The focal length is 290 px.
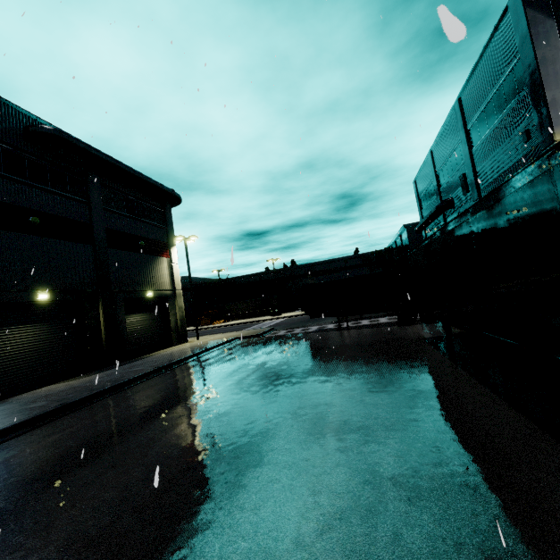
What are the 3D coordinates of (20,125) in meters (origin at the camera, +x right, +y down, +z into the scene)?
(-14.14, -8.41, 15.49)

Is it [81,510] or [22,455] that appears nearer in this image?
[81,510]

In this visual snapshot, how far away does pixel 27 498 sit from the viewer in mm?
4909

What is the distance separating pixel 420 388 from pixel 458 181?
22.5 m

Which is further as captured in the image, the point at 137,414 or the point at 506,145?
the point at 506,145

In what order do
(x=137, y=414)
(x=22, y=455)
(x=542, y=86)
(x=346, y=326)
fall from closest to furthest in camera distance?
1. (x=22, y=455)
2. (x=137, y=414)
3. (x=542, y=86)
4. (x=346, y=326)

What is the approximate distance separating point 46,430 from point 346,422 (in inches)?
342

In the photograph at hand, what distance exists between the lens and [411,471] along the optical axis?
4.14 m

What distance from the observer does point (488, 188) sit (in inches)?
747

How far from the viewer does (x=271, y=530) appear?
3.43 m

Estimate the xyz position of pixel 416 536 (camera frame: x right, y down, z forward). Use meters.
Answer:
(1.46, 2.75, 3.07)

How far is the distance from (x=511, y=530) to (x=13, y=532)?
642 cm

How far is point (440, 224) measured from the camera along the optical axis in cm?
2974

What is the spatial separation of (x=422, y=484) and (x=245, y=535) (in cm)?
239

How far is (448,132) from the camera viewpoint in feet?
78.1

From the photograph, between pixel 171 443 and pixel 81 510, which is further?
pixel 171 443

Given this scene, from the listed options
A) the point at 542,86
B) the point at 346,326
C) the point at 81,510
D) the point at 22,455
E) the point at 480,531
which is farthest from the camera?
the point at 346,326

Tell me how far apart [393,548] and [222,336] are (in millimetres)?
25205

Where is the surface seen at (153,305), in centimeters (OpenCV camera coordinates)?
(-1054, 218, 2362)

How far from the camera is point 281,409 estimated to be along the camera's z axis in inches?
285

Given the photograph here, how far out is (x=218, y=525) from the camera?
11.9ft

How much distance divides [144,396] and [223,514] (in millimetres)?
8115

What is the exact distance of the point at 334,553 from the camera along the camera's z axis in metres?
3.01
